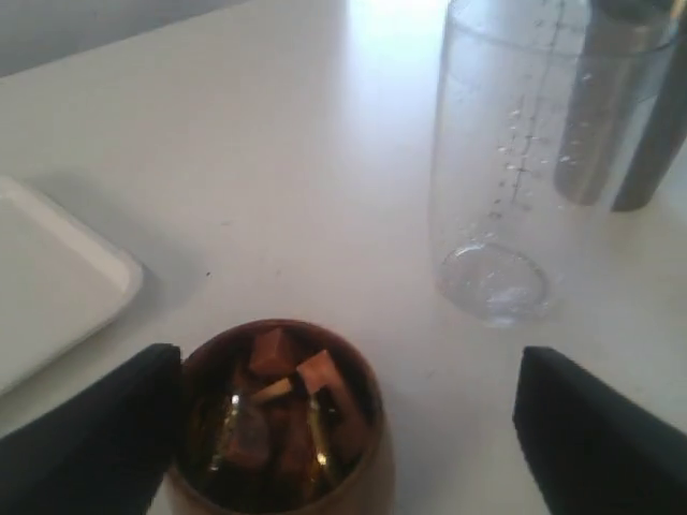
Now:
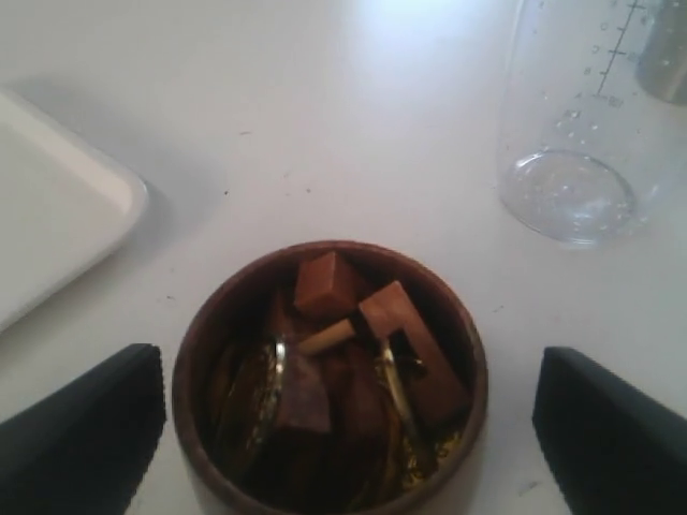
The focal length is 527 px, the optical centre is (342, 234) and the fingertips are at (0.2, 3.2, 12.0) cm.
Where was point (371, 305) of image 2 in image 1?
[306, 368]
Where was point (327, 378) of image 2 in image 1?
[271, 421]
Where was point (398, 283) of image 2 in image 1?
[326, 352]
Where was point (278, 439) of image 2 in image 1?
[229, 463]
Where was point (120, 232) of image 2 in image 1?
[117, 306]
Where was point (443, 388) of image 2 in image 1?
[355, 430]
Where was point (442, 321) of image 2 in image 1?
[356, 380]
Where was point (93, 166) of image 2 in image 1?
[98, 251]
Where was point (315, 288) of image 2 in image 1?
[264, 355]
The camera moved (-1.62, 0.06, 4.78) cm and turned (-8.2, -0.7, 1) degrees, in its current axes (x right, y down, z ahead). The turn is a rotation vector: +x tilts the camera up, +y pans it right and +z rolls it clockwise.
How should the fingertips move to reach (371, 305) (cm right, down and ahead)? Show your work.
In image 1: (306, 368)
Lens distortion: small
Without the rotation = (306, 368) rotated by (8.2, 0.7, -1) degrees = (315, 290)
Disparity in x = 315 - 371 = -56 px
Pixels from centre = 315 - 342 = -27 px
Depth = (focal length × move right - pixels from centre × move ahead) / disparity = (527 × (-1.62) - (-27) × 4.78) / (-56) = (-853.74 - (-129.06)) / (-56) = -724.68 / (-56) = 12.9 cm
Right of the camera = (x - centre x) × depth / focal length = (371 - 342) × 12.9 / 527 = 0.7 cm
Down from the camera = (y - centre y) × depth / focal length = (305 - 234) × 12.9 / 527 = 1.7 cm
From the fingertips = (right, down, depth) - fingertips = (0.7, 1.7, 12.9) - (0.2, 3.2, 12.0) = (0.5, -1.5, 0.9) cm
If I closed now, would that point be between the fingertips? maybe
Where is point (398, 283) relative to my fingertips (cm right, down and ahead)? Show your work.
In image 1: (326, 352)
Lens distortion: small
Without the rotation = (326, 352) rotated by (8.2, 0.7, -1) degrees = (334, 275)
Disparity in x = 334 - 398 = -64 px
Pixels from centre = 334 - 342 = -8 px
Depth = (focal length × move right - pixels from centre × move ahead) / disparity = (527 × (-1.62) - (-8) × 4.78) / (-64) = (-853.74 - (-38.24)) / (-64) = -815.5 / (-64) = 12.7 cm
Right of the camera = (x - centre x) × depth / focal length = (398 - 342) × 12.7 / 527 = 1.3 cm
Down from the camera = (y - centre y) × depth / focal length = (283 - 234) × 12.7 / 527 = 1.2 cm
From the fingertips = (right, down, depth) - fingertips = (1.3, 1.2, 12.7) - (0.2, 3.2, 12.0) = (1.1, -2.0, 0.7) cm
If I closed now, would that point be between the fingertips? maybe
